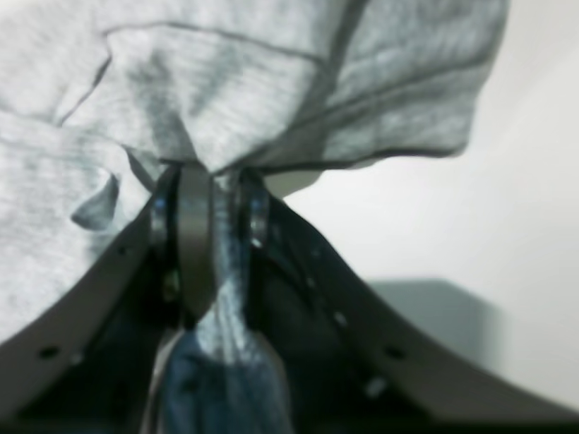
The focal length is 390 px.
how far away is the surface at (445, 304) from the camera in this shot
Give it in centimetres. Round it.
I'd say 10cm.

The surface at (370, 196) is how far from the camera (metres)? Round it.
Looks like 0.10m.

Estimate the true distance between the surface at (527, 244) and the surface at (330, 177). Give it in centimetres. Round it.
Around 5cm.

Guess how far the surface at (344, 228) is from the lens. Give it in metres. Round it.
That's 0.10m.

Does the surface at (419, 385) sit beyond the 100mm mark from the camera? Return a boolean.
False

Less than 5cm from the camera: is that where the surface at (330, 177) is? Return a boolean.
False

